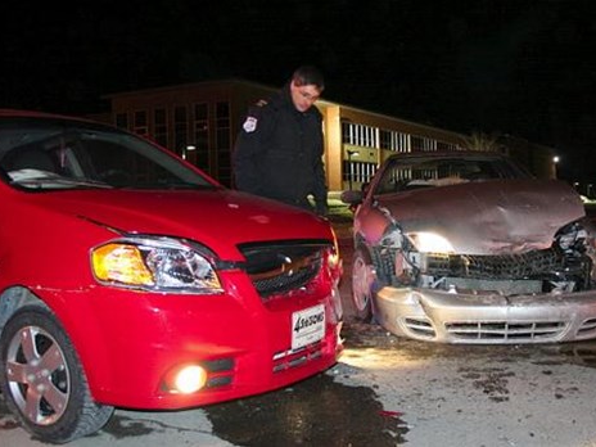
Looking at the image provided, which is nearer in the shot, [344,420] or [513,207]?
[344,420]

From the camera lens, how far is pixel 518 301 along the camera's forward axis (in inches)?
187

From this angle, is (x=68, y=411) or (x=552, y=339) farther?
(x=552, y=339)

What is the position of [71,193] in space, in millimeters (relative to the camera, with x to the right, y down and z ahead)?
(-1135, -151, 3637)

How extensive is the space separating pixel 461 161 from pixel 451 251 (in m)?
2.65

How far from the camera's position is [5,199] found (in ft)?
11.8

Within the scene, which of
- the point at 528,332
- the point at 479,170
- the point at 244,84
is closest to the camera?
the point at 528,332

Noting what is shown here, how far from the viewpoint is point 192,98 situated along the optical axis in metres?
42.6

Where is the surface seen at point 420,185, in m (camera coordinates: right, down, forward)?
(1.18, -0.36, 7.02)

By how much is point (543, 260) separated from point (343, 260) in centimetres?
685

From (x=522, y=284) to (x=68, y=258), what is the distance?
313 centimetres

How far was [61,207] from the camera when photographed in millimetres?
3426

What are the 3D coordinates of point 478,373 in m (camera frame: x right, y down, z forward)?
(1.15, 0.95, 4.66)

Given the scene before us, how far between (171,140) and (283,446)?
41027 mm

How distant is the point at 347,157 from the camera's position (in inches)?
1887

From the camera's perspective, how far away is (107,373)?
10.5 ft

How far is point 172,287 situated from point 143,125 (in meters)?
42.7

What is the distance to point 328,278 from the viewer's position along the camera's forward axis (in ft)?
13.0

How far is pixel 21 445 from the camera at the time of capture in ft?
11.5

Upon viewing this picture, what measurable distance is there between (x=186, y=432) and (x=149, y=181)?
155 centimetres

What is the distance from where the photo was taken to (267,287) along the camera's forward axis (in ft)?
11.5

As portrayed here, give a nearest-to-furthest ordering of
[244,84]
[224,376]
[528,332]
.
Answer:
[224,376]
[528,332]
[244,84]
